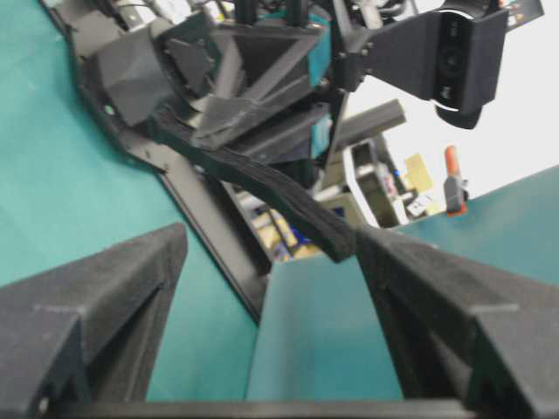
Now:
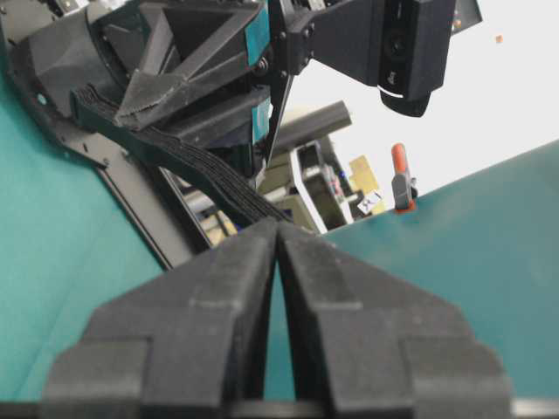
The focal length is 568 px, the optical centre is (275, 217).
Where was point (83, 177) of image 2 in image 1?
[146, 182]
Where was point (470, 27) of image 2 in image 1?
[531, 21]
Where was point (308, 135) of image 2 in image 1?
[362, 133]
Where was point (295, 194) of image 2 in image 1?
[347, 192]
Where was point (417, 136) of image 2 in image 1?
[474, 133]
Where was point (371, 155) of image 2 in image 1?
[426, 154]
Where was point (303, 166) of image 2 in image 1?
[356, 164]
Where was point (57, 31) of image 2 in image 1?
[124, 47]
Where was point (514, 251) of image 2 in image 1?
out of view
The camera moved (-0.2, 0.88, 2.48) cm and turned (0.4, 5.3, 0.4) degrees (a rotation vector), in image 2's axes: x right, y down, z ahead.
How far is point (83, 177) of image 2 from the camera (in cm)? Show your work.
Same point in image 1: (146, 182)
Lens distortion: small
Corrected for the turn = (146, 182) rotated by (-0.4, -5.3, -0.4) degrees = (89, 186)
Parallax in y = 186 - 177 = 9 px, too small to triangulate
Estimated depth: about 63.2 cm
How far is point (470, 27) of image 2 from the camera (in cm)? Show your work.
Same point in image 1: (531, 21)
Lens distortion: small
Corrected for the turn = (531, 21) rotated by (-0.4, -5.3, -0.4) degrees = (468, 31)
Parallax in y = 31 - 27 = 4 px, too small to triangulate
Estimated depth: about 314.7 cm
